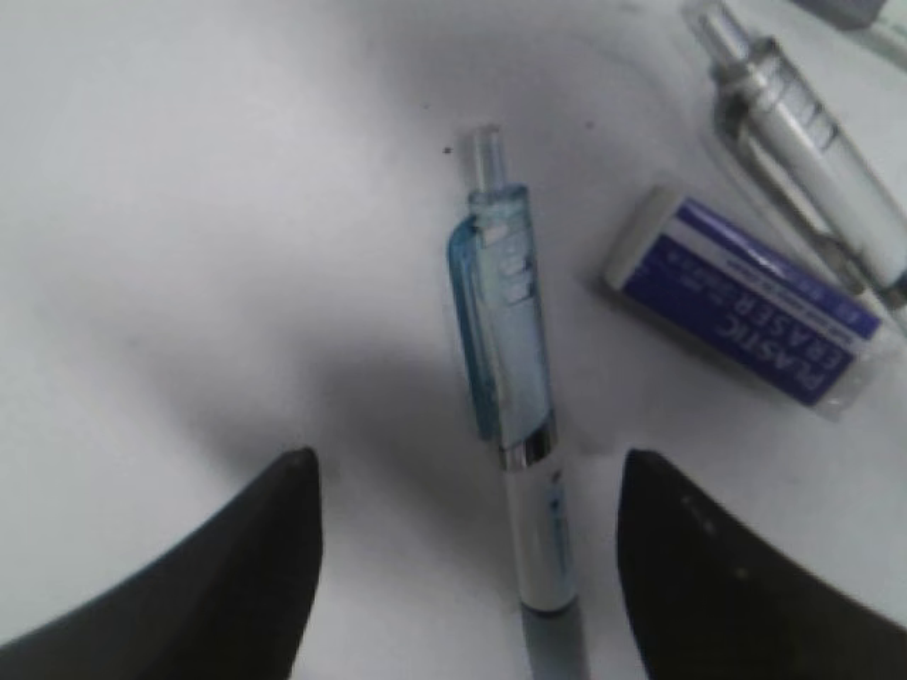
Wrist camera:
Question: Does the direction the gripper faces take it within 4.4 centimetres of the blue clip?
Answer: Yep

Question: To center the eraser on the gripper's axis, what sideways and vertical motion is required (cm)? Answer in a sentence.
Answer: The planar move that aligns the end effector with the eraser is 4.9 centimetres to the right and 3.1 centimetres up.

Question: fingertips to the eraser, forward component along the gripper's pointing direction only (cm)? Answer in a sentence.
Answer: In the gripper's forward direction, the gap from the tips to the eraser measures 1.6 centimetres.

